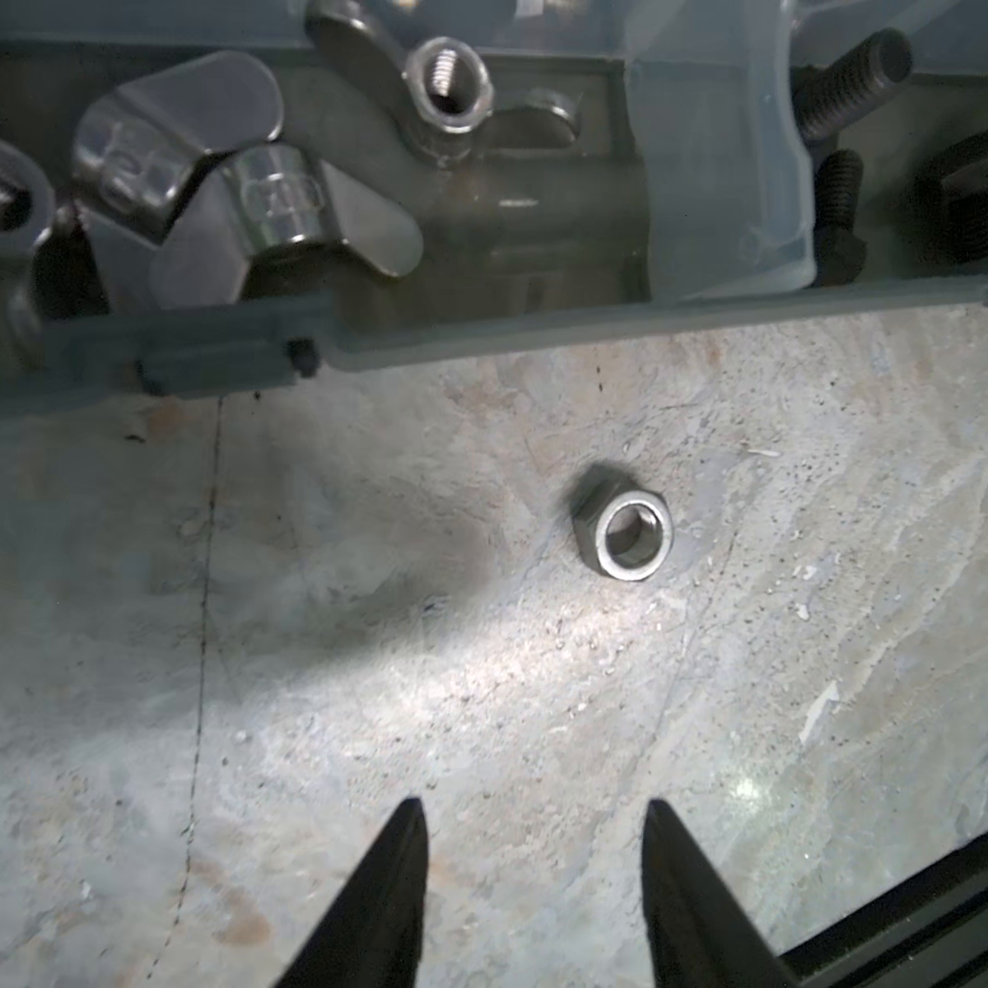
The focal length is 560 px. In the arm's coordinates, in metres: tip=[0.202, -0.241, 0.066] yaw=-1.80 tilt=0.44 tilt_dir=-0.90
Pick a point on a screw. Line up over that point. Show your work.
Screw: pixel (854, 87)
Spot straight below the gripper: (465, 676)
Offset right in the image ≈ 0.087 m
Offset up in the image ≈ 0.136 m
Image right, in the arm's axes = (cos(yaw), sin(yaw)) = (cos(-1.80), sin(-1.80)) = (-0.227, -0.974)
Image up, in the arm's axes = (-sin(yaw), cos(yaw)) = (0.974, -0.227)
Move = offset right × image right + offset up × image up = 0.087 × (-0.227, -0.974) + 0.136 × (0.974, -0.227) = (0.113, -0.116) m
Target = tip + move = (0.202, -0.241) + (0.113, -0.116) = (0.315, -0.357) m
Length of the move = √(0.113² + (-0.116)²) = 0.162 m
Lined up to begin with (within 0.02 m)? 0.162 ≥ 0.02, so no
